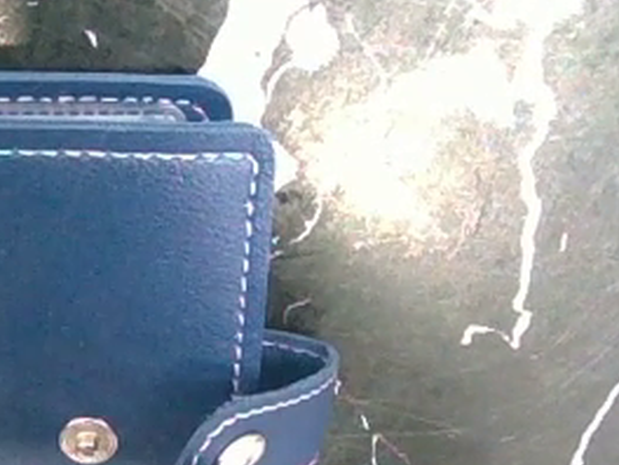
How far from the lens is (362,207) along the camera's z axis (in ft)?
0.54

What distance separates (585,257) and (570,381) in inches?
0.97

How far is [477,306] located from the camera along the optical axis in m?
0.17

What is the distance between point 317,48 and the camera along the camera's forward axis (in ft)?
0.50

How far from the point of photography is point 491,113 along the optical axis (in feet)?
0.52

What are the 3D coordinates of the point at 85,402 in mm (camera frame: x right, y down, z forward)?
(-32, 24, 141)

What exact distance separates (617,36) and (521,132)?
0.060ft

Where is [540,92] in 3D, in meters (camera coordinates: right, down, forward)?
(0.034, -0.020, 0.159)

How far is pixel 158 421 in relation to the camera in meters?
0.14

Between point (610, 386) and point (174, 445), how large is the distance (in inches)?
3.26

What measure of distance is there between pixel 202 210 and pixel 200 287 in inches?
0.43

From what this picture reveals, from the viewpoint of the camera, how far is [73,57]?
0.480ft

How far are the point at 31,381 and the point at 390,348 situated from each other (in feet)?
0.21

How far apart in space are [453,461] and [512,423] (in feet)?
0.04

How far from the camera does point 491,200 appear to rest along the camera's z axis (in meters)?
0.17

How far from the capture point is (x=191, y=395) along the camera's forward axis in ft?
0.47

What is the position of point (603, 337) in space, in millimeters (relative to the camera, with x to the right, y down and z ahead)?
(50, 18, 180)

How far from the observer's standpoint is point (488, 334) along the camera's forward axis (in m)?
0.18
